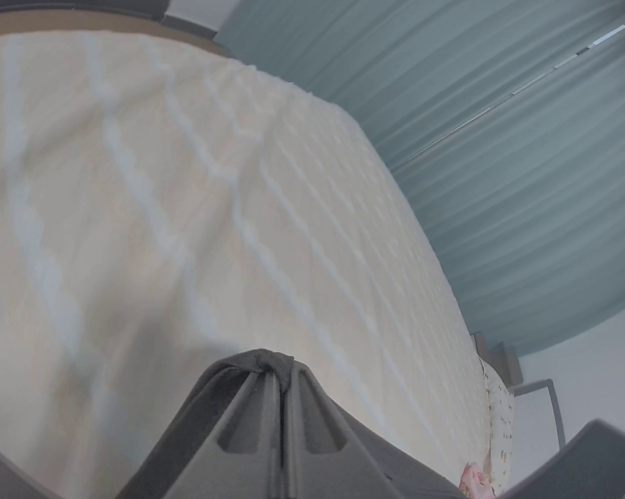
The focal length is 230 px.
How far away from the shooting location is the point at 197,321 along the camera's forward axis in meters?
0.119

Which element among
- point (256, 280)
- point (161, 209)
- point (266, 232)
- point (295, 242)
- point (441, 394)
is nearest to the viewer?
point (161, 209)

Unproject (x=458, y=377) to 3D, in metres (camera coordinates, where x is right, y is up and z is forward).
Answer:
(0.451, -0.379, 0.576)

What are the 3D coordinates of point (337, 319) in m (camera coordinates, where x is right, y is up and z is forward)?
(0.026, -0.070, 0.225)

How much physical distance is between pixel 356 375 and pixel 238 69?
1.527 ft

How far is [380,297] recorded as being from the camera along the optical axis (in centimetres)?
32.6

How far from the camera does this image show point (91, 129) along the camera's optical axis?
9.9cm

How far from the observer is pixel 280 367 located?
3.23 inches

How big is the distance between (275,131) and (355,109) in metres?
1.149

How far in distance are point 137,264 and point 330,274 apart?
18.5 centimetres

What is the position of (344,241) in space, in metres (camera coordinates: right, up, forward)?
(0.043, 0.011, 0.309)

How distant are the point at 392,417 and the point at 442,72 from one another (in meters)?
1.451

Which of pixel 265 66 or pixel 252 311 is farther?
pixel 265 66

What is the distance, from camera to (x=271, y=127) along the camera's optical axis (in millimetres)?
289

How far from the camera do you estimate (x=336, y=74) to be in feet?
3.746

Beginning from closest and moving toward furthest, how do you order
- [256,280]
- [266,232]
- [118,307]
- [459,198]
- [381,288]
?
1. [118,307]
2. [256,280]
3. [266,232]
4. [381,288]
5. [459,198]

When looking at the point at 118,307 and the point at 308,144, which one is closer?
the point at 118,307

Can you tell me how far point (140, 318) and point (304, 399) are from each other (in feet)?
0.299

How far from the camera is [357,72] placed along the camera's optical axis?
3.602 ft

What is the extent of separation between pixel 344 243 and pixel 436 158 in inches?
46.02

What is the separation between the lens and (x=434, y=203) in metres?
1.249

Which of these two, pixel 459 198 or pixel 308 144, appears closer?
pixel 308 144

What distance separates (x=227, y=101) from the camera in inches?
9.35
